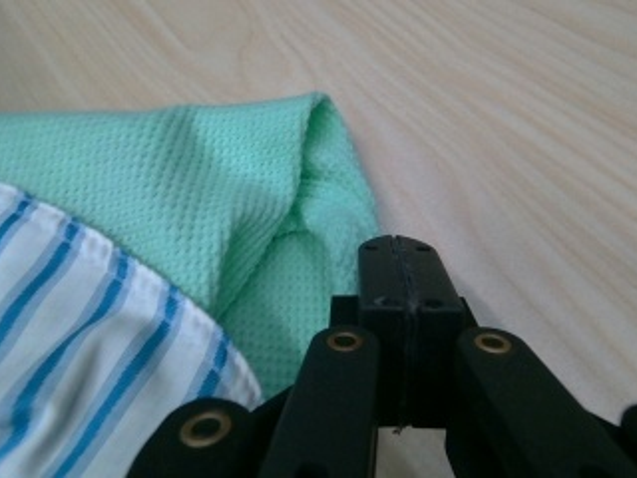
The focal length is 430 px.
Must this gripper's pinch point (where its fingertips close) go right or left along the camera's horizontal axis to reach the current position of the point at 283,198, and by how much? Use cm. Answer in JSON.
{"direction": "left", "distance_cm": 2.5}

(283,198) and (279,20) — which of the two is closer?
(283,198)

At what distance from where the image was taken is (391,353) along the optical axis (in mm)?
72

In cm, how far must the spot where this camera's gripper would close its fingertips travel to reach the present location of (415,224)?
2.3

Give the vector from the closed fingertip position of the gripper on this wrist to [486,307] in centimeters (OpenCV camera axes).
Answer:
(2.9, 1.2, 0.4)

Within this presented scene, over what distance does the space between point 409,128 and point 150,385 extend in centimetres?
10.6

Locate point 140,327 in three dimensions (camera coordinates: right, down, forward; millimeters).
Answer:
(-38, 19, 95)

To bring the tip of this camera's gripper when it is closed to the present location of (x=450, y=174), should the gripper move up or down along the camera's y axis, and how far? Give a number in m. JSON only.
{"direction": "up", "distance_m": 0.027}

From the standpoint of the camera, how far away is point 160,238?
9.9cm

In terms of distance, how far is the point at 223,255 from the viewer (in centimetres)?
10.0

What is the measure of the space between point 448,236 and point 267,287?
0.057m

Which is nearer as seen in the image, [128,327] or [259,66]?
[128,327]

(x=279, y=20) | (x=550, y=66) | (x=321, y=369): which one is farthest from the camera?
(x=279, y=20)

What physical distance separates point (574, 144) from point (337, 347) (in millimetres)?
115

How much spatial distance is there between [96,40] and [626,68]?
199 mm

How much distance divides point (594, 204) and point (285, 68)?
114 mm

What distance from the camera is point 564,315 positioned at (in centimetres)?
11.2

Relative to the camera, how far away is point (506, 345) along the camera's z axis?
0.212ft

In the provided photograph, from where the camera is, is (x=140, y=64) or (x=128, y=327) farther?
(x=140, y=64)

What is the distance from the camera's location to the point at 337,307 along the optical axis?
82 millimetres

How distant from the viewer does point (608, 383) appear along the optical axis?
0.340 feet

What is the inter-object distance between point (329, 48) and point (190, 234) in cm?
9.7

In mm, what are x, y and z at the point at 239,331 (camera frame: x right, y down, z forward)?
(-17, 20, 97)

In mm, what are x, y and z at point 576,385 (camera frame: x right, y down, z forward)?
(65, 37, 104)

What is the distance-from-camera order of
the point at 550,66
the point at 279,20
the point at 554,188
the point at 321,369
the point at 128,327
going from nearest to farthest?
the point at 321,369 < the point at 128,327 < the point at 554,188 < the point at 550,66 < the point at 279,20

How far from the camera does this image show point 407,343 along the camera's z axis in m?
0.071

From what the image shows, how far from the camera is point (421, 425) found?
0.242 ft
